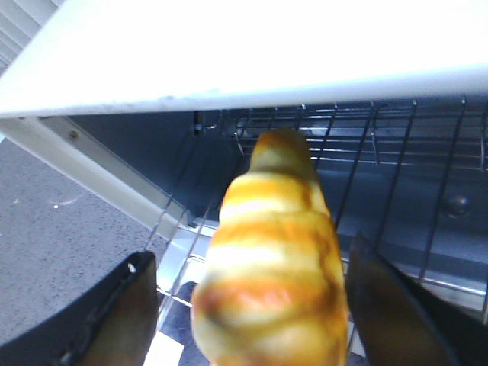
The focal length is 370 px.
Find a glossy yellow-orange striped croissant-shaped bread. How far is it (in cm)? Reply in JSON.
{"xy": [270, 308], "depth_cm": 9.8}
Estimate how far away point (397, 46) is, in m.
0.06
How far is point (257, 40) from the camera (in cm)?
8.9
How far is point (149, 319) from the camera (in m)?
0.11
